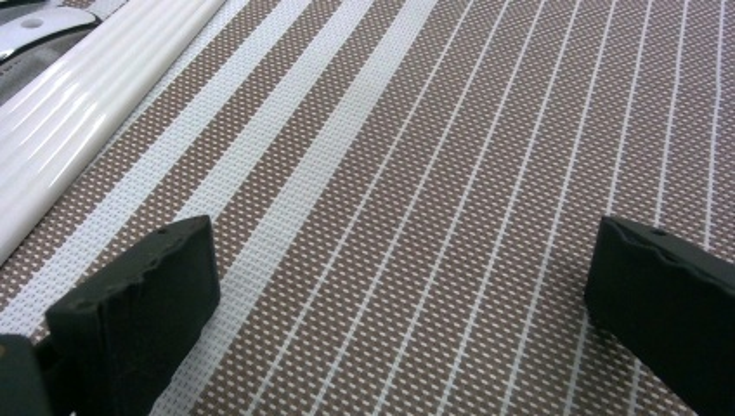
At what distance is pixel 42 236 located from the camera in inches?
4.06

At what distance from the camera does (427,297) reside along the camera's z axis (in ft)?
0.311

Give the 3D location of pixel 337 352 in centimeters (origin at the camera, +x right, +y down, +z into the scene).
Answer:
(-0.7, 3.4, 8.9)

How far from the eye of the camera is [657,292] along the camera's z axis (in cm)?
6.6

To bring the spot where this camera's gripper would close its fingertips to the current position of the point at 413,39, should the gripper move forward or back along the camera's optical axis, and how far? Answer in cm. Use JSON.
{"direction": "forward", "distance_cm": 2.6}

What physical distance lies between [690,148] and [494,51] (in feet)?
0.225

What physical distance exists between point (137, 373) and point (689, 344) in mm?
88

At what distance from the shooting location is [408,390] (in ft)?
0.279

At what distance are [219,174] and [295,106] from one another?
0.033m

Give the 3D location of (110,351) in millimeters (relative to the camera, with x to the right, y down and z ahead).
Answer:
(-35, 20, 52)

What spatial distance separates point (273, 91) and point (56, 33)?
0.077 meters

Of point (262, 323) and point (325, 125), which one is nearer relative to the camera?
point (262, 323)

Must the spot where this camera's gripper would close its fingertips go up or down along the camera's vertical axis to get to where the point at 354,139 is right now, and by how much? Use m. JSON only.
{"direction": "up", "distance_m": 0.028}

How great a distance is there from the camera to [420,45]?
13.6 cm

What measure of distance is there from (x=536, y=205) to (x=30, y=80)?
16.6 cm

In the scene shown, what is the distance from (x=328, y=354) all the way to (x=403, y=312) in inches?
0.80

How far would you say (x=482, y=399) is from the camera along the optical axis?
0.084 m

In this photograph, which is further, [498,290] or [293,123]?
[293,123]

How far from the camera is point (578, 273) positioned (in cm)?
9.7

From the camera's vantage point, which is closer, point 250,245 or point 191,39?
point 250,245

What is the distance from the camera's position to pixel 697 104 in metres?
0.123

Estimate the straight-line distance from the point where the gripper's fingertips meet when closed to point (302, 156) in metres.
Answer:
0.036

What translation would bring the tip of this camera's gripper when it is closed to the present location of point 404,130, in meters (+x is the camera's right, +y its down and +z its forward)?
(0.003, -0.031, 0.006)

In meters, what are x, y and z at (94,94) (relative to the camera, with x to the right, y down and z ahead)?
(-0.089, -0.037, 0.122)

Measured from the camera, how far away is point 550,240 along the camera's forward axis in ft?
0.334
